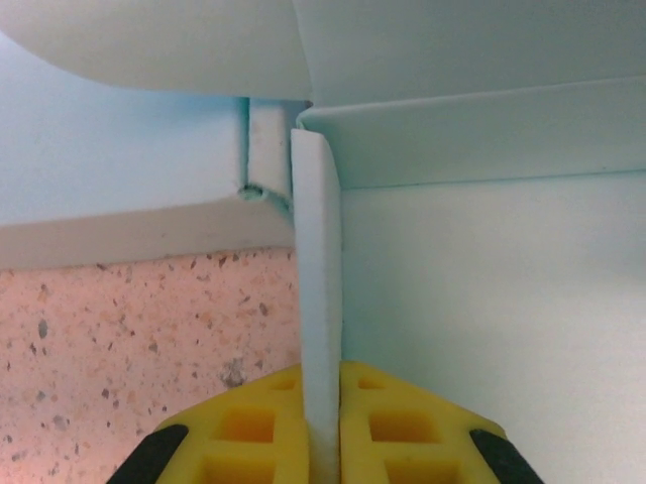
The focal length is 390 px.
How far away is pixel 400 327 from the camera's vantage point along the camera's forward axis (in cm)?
10.2

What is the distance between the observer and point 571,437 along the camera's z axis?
3.55 inches

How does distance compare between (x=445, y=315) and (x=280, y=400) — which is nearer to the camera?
(x=280, y=400)

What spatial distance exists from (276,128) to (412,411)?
0.192 feet

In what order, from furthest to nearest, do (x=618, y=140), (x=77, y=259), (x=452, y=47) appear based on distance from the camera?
(x=77, y=259), (x=618, y=140), (x=452, y=47)

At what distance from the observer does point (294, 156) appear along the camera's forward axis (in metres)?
0.075

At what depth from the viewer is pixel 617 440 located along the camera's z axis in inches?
3.46

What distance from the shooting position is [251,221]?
0.087 metres

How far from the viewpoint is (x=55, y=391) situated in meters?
0.117

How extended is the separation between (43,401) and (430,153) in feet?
0.431

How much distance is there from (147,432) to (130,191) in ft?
0.246

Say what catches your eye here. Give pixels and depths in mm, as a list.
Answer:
- paper box [318,251]: 71 mm

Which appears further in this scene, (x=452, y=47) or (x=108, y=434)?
(x=108, y=434)

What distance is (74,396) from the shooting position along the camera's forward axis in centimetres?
11.6

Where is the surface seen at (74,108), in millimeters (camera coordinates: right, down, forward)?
(-50, -27, 77)

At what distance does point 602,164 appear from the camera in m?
0.091

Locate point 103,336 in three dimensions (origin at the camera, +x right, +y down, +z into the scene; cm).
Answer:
(-6.6, 2.8, 11.7)

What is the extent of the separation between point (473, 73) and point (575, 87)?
0.060 feet
